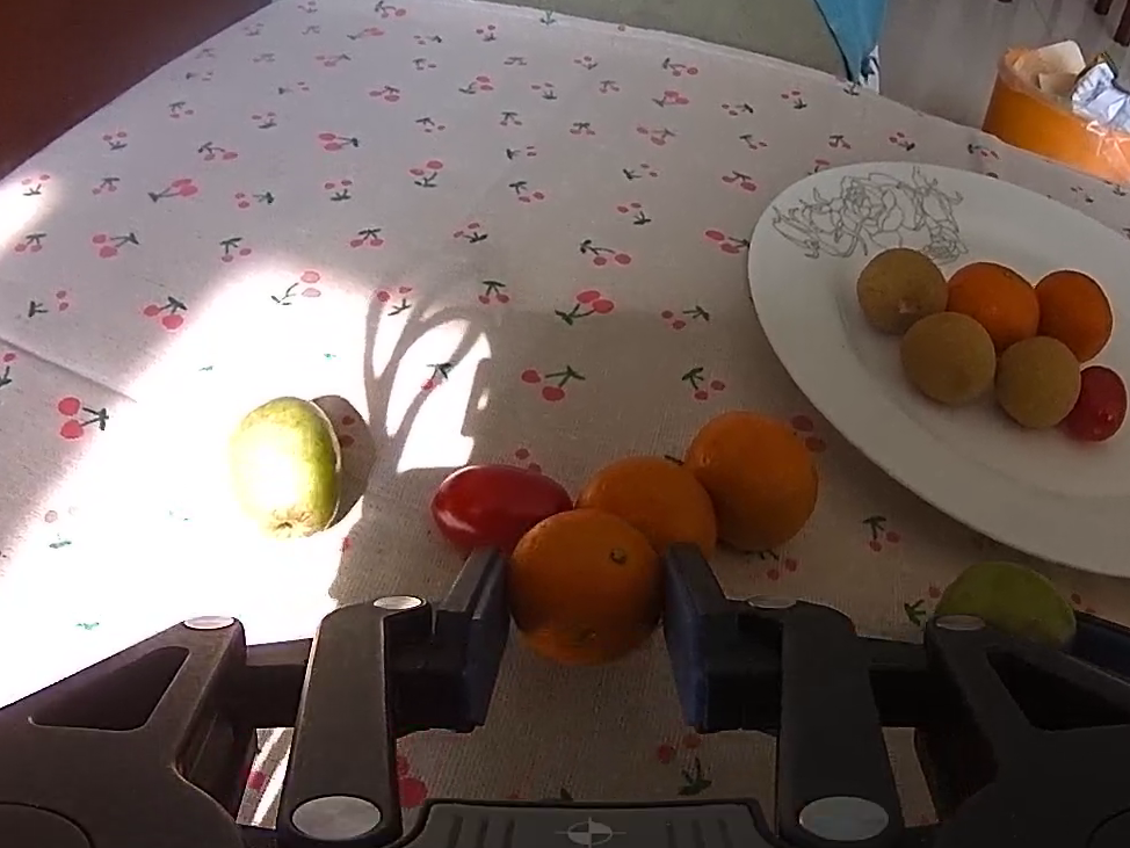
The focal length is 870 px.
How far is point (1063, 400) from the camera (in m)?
0.233
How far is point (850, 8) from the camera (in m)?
0.389
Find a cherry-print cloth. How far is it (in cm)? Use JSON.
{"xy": [453, 222], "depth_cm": 29.1}
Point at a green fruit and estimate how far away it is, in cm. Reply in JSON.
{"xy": [285, 453], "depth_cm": 18.3}
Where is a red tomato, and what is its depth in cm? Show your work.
Location: (478, 505)
Opposite edges: (430, 511), (571, 507)
Size in the image = sqrt((571 - 430)^2 + (511 - 507)^2) = 141 px
True size ≈ 3.2 cm
Depth = focal length * true size / size in the image = 870 * 3.2 / 141 = 19.7 cm
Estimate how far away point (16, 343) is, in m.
0.218
